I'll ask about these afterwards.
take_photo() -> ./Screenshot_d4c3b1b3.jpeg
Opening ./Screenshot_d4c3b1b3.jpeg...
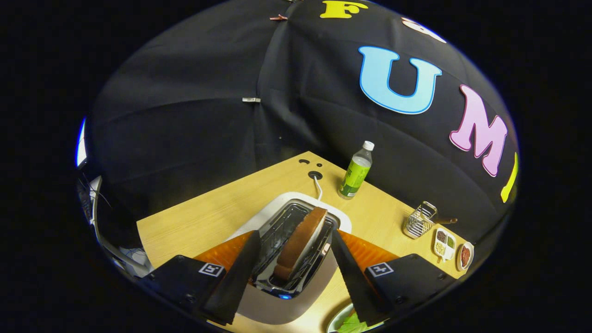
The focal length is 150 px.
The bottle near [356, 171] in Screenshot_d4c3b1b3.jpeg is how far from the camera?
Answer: About 42.3 cm from the camera.
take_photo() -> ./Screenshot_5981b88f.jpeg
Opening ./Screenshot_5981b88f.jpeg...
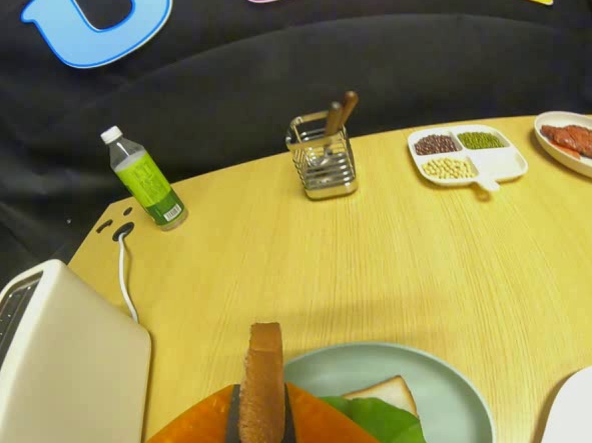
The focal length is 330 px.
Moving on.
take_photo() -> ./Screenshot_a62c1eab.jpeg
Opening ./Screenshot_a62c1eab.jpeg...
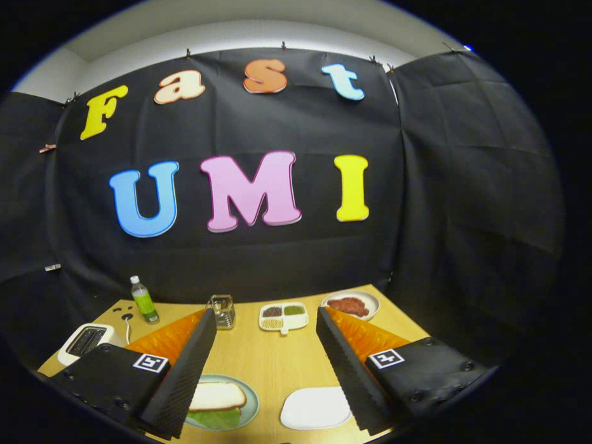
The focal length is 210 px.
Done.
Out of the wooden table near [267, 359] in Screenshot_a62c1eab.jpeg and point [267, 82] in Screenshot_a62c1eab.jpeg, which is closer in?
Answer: That would be the wooden table near [267, 359] in Screenshot_a62c1eab.jpeg.
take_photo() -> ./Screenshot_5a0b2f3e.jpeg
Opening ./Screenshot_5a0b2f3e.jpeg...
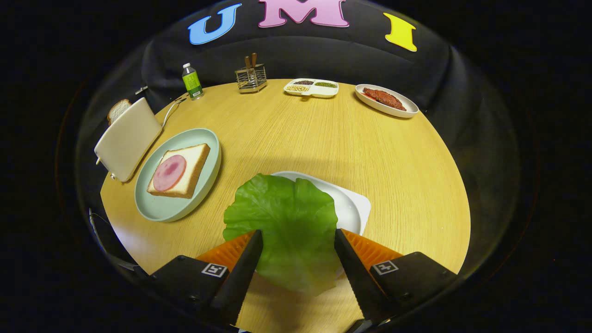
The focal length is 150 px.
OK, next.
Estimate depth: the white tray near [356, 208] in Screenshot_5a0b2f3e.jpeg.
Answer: Close to 17.1 cm.
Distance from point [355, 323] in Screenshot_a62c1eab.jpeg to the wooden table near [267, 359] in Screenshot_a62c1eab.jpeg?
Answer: Best guess: 46.5 cm.
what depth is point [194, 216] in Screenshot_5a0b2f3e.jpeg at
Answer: Its depth is about 17.5 cm.
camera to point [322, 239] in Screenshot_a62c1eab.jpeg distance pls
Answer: Roughly 83.0 cm.
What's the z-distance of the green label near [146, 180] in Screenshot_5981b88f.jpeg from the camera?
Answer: It's 47.6 cm away.
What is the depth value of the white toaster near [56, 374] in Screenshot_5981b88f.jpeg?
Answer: Somewhere near 16.7 cm.
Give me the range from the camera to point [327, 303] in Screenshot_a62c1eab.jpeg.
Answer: Around 65.4 cm.
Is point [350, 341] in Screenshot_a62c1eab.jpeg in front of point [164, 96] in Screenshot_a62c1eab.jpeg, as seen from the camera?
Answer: Yep
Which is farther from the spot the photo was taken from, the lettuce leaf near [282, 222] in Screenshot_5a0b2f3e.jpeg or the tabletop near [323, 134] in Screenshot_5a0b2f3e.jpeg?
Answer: The tabletop is more distant.
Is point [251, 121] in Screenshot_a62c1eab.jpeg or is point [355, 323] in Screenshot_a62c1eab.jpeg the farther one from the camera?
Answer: Point [251, 121] in Screenshot_a62c1eab.jpeg is further.
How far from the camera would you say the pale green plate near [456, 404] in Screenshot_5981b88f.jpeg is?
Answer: It's roughly 18.3 cm from the lens.
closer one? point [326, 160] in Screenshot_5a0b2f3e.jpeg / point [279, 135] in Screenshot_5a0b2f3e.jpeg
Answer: That would be point [326, 160] in Screenshot_5a0b2f3e.jpeg.
